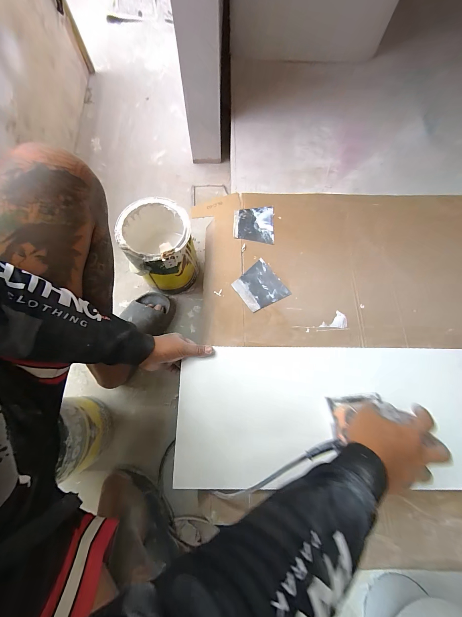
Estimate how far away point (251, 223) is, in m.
0.612
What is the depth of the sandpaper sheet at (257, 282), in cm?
56.2
